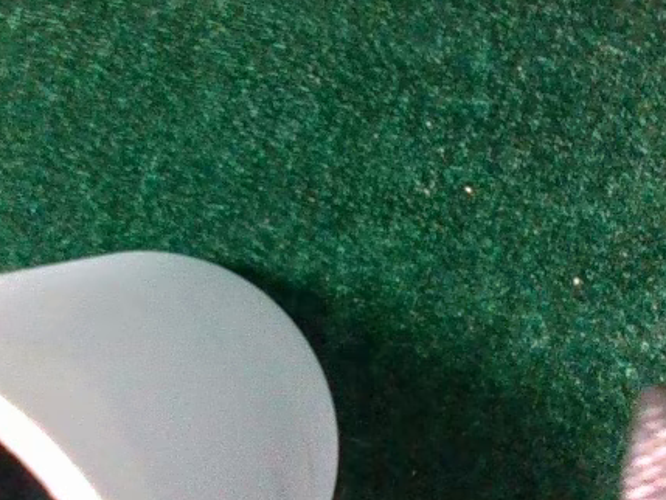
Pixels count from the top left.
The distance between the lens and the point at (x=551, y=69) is 7 in.
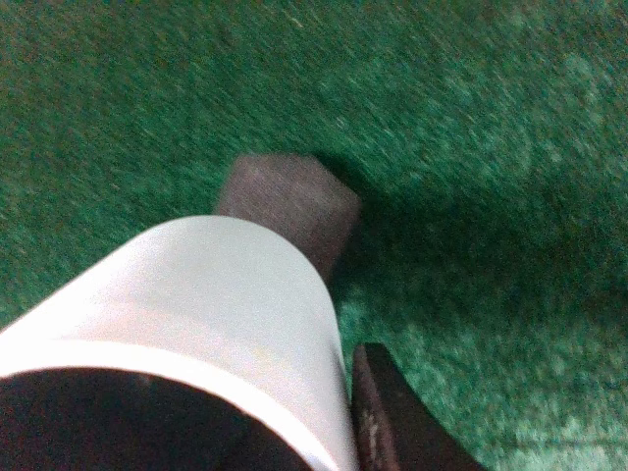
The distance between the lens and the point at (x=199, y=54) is 10 in.
